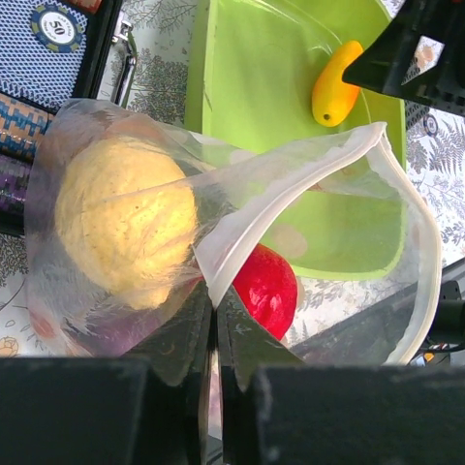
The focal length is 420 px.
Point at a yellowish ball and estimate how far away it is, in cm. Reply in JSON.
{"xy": [125, 222], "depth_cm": 18.8}
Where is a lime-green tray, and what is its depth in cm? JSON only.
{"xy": [264, 41], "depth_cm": 49.9}
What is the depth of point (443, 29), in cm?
34.2
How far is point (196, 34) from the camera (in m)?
0.395
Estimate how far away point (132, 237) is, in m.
0.185
